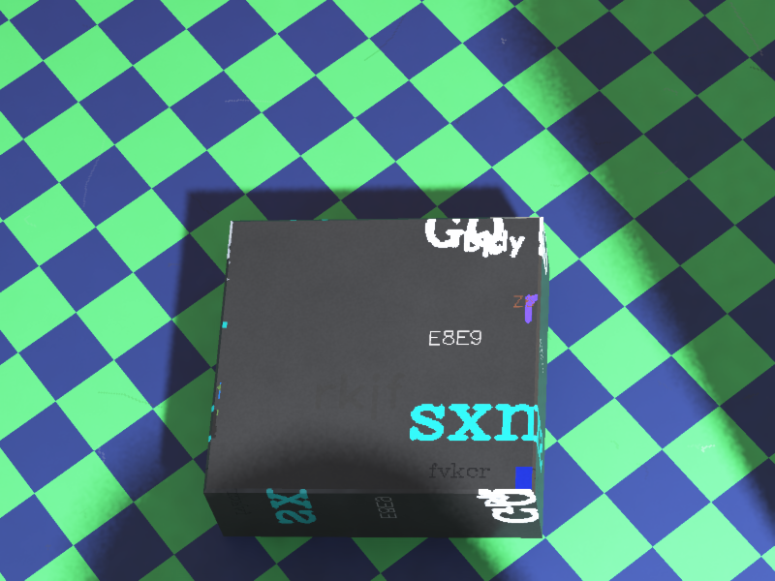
Prompt: Does the point at column 526, row 10 fall at a range of less than 12 in from the camera? Answer yes or no.
Response: no

Prompt: What depth would a depth sensor at the camera report for the box located at column 382, row 379? (in inches)
Response: 23.4

Prompt: If you stretched a string from the box located at column 382, row 379 straight to the point at column 526, row 10, how long would it be? (in inches)
Response: 5.5

Prompt: For this image, determine the depth of the point at column 234, row 340. (in inches)
Response: 23.9

Prompt: What's the camera's distance to the point at column 451, row 120? (in inches)
Response: 26.2

